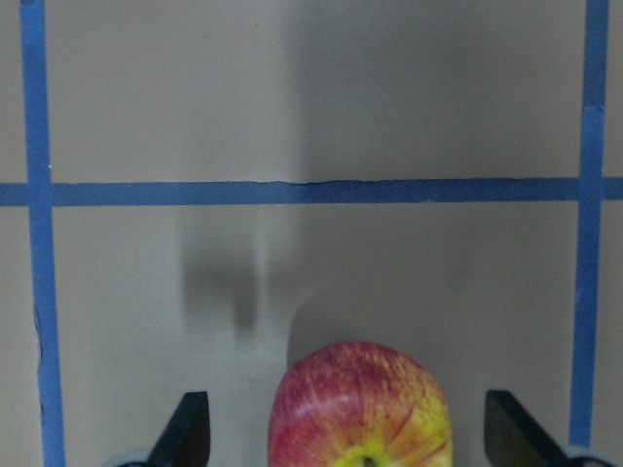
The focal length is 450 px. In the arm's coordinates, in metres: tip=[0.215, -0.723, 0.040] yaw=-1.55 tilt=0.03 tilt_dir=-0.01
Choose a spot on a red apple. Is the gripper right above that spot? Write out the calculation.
Red apple: at (355, 404)
Where the gripper would land: (348, 396)
Gap right in the picture ≈ 0.001 m
Gap up in the picture ≈ 0.006 m
Picture right, in the arm's axes = (cos(yaw), sin(yaw)) = (cos(-1.55), sin(-1.55)) = (0.021, -1.000)
Picture up, in the arm's axes = (-sin(yaw), cos(yaw)) = (1.000, 0.021)
Move = gap right · picture right + gap up · picture up = 0.001 · (0.021, -1.000) + 0.006 · (1.000, 0.021) = (0.006, -0.001) m
New position = tip + move = (0.215, -0.723) + (0.006, -0.001) = (0.221, -0.724) m
Length of the move = √(0.006² + (-0.001)²) = 0.006 m
Lined up (within 0.02 m)? 0.006 < 0.02, so yes
